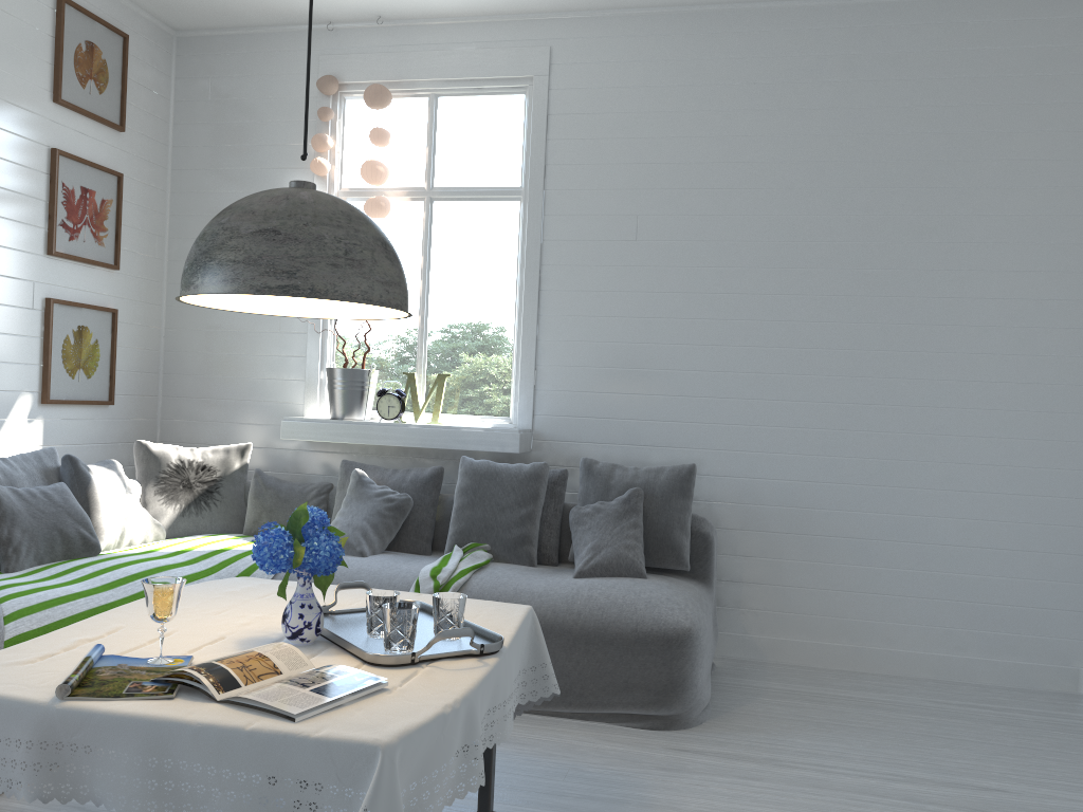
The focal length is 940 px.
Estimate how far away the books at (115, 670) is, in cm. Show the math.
Endpoints: (56, 686), (177, 686)
True span: about 26.8 cm
Apparent span = 177 - 56 = 121 px
Depth = focal length * true span / apparent span = 940 * 26.8 / 121 = 208.2 cm
